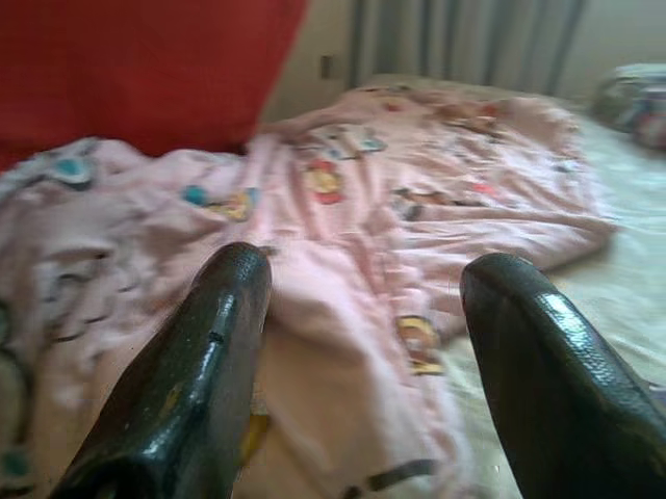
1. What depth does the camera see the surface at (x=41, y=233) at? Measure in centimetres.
41.0cm
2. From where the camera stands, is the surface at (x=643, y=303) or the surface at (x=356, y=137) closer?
the surface at (x=643, y=303)
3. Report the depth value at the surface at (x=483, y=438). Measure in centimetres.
36.7cm
